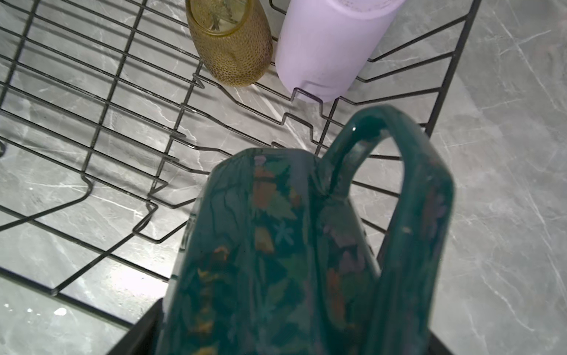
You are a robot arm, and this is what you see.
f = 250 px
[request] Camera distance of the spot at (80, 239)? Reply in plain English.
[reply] The spot at (80, 239) sits about 28.6 cm away.
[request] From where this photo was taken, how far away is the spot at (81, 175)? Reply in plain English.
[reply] The spot at (81, 175) sits about 28.1 cm away.
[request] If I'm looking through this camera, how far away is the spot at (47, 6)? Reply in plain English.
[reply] Somewhere near 26.9 cm.
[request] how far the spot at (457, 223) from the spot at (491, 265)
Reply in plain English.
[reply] That's roughly 6.1 cm.
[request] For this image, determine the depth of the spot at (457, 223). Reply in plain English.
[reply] The camera is 29.7 cm from the spot at (457, 223).
